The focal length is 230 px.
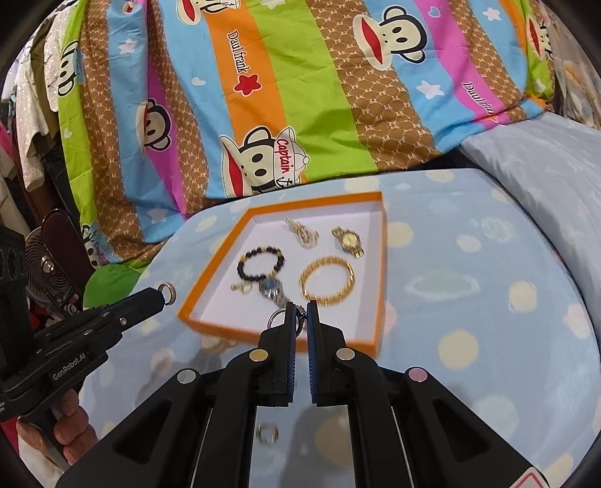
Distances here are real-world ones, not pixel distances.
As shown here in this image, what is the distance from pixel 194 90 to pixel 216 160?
208mm

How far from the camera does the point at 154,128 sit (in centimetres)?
54.5

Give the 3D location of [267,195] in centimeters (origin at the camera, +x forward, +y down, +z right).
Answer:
(44.4, -11.1, -6.8)

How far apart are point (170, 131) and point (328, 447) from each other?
810 millimetres

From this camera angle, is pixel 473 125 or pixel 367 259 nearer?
pixel 367 259

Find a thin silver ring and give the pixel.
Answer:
(275, 319)

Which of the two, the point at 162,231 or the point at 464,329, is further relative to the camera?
the point at 162,231

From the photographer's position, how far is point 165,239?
60.8 cm

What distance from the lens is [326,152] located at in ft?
1.567

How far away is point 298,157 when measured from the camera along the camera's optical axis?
1.635 feet

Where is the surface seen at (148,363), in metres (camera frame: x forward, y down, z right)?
(0.224, 0.140, -0.194)

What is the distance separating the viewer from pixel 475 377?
118 millimetres

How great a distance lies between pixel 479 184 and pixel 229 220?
17.28 inches

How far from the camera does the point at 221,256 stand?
0.982 feet

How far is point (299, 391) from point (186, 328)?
166 mm

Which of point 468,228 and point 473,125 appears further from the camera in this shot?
point 473,125

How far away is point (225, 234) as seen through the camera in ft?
1.262

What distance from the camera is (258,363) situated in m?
0.073
